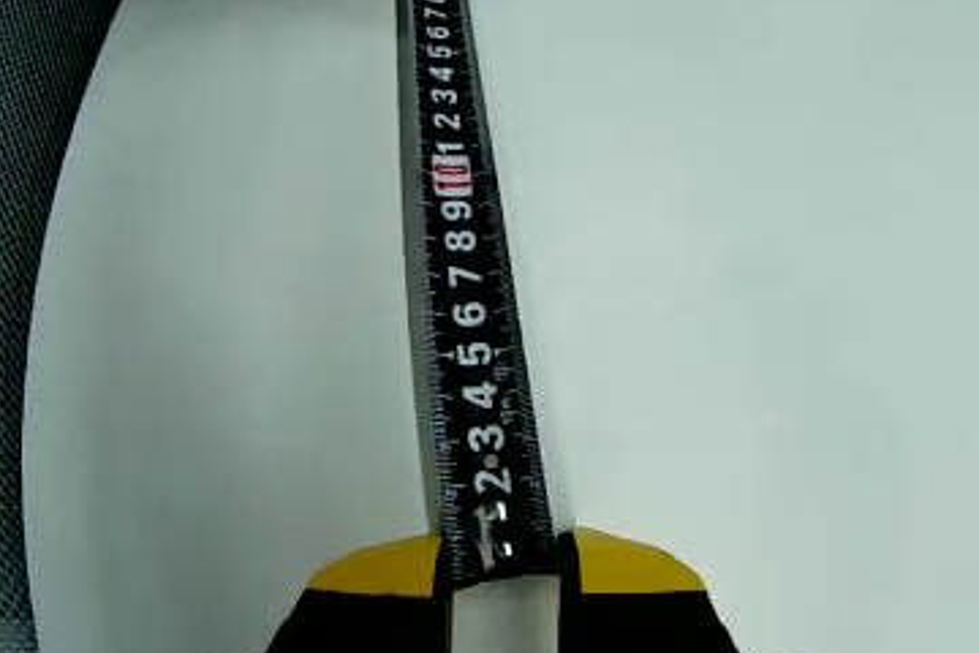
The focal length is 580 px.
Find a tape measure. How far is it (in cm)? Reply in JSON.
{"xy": [474, 382], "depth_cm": 12.4}
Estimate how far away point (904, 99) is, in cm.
17.7
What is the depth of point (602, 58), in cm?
18.1
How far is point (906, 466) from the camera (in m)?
0.125
